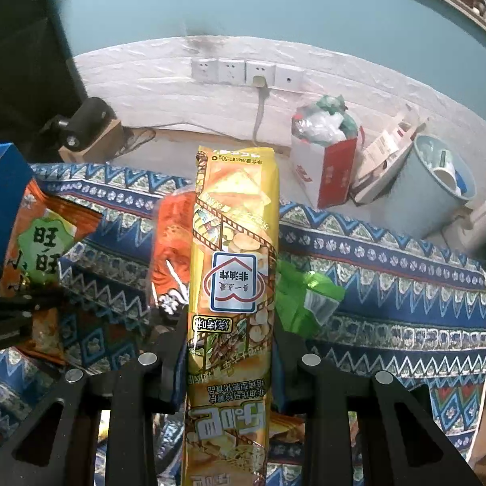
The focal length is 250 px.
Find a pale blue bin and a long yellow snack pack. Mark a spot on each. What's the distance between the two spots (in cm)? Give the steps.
Pale blue bin: pixel (419, 202), depth ≈ 52.8 cm
Long yellow snack pack: pixel (234, 246), depth ≈ 10.1 cm
Offset in the image plane ≈ 54.0 cm
Depth offset = 52.8 − 10.1 = 42.7 cm
Straight-line distance = √(offset in the image plane² + depth offset²) = √(54.0² + 42.7²) = 68.8 cm
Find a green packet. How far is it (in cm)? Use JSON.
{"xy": [308, 298], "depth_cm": 17.9}
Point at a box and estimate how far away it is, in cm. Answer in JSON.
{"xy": [323, 170], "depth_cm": 55.4}
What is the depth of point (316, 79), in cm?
54.3
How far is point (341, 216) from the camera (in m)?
0.246
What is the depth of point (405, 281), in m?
0.215
